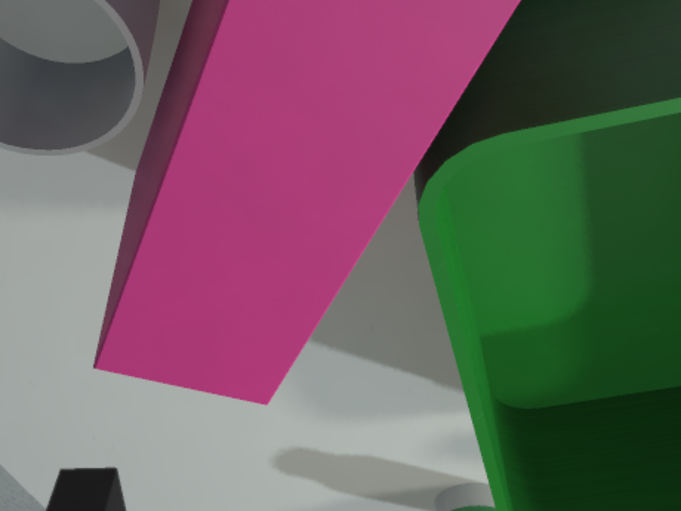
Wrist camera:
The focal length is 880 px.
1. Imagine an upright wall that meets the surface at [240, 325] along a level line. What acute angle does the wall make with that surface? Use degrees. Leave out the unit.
90
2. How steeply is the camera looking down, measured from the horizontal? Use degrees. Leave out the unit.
43
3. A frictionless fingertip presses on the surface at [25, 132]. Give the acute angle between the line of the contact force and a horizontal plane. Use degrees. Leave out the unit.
0
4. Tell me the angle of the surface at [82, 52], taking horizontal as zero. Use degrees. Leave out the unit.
0
